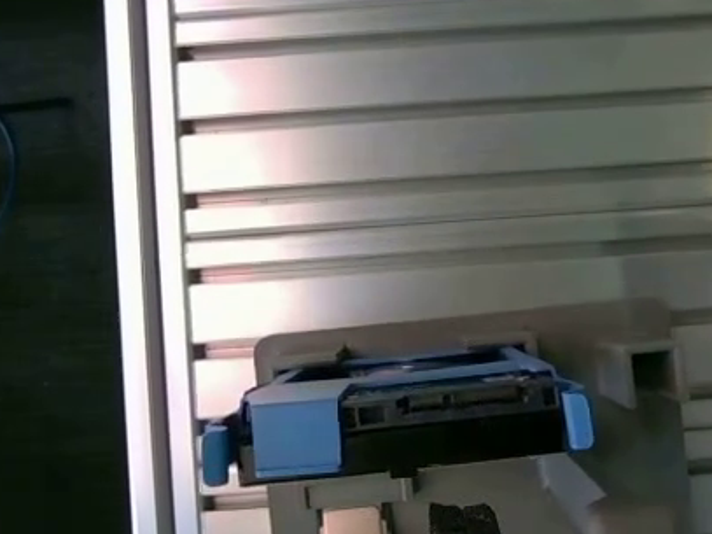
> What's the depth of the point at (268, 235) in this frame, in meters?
0.371
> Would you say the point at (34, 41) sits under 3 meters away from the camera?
yes
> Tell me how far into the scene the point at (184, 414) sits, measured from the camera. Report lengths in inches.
14.6
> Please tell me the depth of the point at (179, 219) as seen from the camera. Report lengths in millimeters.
374
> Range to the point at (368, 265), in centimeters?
36.7
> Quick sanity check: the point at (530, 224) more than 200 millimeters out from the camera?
yes
